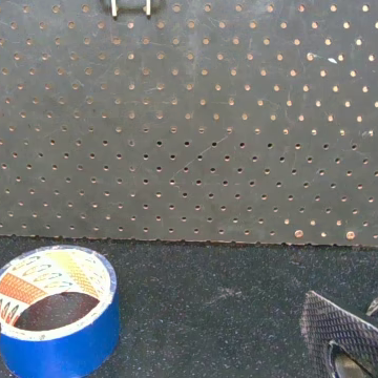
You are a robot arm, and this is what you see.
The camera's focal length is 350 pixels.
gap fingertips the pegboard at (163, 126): 23.1cm
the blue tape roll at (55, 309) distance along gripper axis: 13.0cm
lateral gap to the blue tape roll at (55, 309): left: 8.1cm
